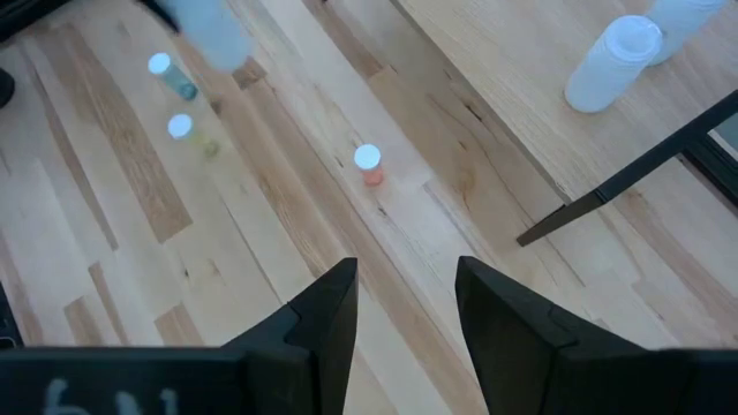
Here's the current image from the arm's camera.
Measured sideways from the fingers, the position of the orange bottle @ [369, 164] is 1.4 centimeters to the left.
